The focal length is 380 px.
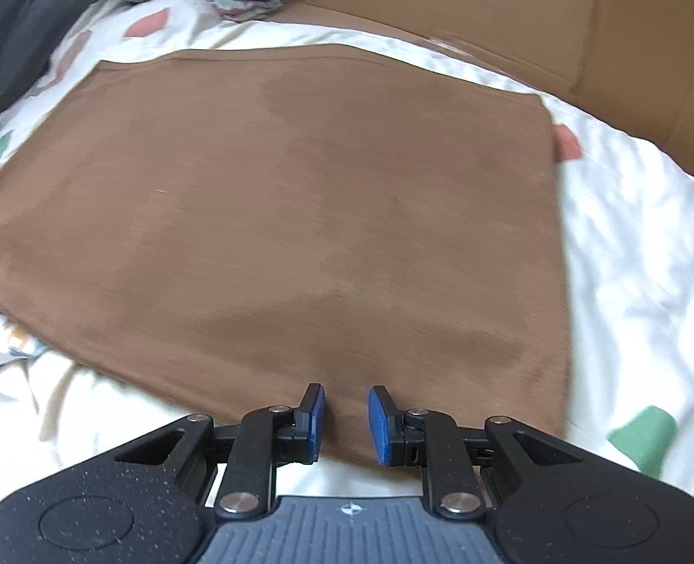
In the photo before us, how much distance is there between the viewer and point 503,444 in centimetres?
7.4

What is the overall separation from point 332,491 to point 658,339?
0.693 ft

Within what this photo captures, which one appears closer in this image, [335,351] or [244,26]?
[335,351]

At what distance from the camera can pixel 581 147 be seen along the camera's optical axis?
0.900 ft

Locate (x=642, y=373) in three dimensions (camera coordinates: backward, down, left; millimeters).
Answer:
(-163, 50, -170)

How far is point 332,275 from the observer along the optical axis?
0.668 ft

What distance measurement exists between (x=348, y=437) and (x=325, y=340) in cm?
5.2

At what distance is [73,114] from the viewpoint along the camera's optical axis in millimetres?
336

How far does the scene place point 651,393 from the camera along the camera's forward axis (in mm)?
154

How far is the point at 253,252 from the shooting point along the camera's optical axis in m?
0.215

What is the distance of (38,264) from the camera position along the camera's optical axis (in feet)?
0.724

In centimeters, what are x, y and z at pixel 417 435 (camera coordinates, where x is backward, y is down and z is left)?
(-9.2, 4.0, -1.9)

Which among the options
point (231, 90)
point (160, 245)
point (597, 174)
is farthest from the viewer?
point (231, 90)

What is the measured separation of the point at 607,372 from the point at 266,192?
0.237 m

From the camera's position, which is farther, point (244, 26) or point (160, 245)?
point (244, 26)

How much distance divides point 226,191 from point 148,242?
0.207 feet

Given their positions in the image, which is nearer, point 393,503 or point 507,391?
point 393,503

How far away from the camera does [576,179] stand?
25.2 cm

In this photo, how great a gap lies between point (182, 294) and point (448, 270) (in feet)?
0.491

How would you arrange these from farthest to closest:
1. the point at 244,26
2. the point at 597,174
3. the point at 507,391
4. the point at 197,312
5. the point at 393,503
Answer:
the point at 244,26
the point at 597,174
the point at 197,312
the point at 507,391
the point at 393,503

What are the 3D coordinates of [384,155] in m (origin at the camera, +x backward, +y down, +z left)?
(-0.254, -0.089, -0.026)

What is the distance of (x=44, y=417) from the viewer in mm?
156

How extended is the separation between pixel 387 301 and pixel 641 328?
161mm
